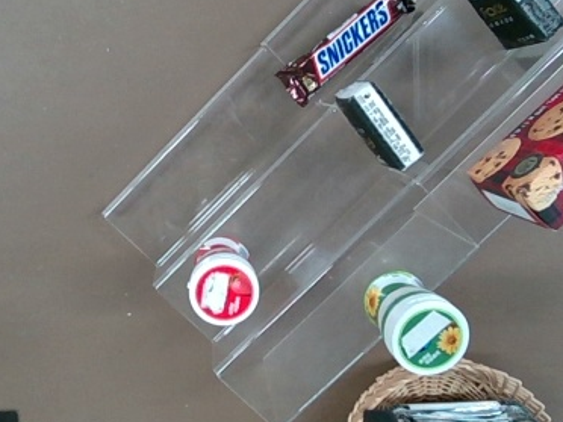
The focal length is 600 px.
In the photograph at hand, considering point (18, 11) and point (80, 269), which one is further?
point (80, 269)

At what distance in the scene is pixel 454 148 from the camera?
561mm

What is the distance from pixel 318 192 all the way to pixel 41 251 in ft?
0.94

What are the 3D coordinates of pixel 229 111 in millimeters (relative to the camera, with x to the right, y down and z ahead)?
(-52, -98, 588)

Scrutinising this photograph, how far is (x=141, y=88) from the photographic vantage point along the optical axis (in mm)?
579

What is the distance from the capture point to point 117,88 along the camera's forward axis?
1.889 feet

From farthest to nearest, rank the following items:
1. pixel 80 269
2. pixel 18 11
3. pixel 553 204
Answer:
1. pixel 80 269
2. pixel 18 11
3. pixel 553 204

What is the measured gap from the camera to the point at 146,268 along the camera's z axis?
0.61 m

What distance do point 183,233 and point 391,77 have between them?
25.7cm

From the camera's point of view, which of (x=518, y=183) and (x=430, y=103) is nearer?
(x=518, y=183)

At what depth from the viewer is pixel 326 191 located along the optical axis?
611 millimetres

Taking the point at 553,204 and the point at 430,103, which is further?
the point at 430,103

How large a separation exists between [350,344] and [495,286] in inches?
7.43

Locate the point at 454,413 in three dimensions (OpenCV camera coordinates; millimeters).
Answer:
(166, 196, 599)

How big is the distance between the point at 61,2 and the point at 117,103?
107mm

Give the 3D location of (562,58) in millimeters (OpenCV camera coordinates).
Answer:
(218, -120, 491)

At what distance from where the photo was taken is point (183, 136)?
586 millimetres

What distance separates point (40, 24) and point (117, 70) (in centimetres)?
8.3

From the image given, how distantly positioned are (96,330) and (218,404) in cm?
15.3

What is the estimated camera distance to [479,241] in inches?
20.34

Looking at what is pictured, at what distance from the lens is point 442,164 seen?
564 millimetres

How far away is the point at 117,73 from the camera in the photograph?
573 mm

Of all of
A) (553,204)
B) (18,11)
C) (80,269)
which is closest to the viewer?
(553,204)
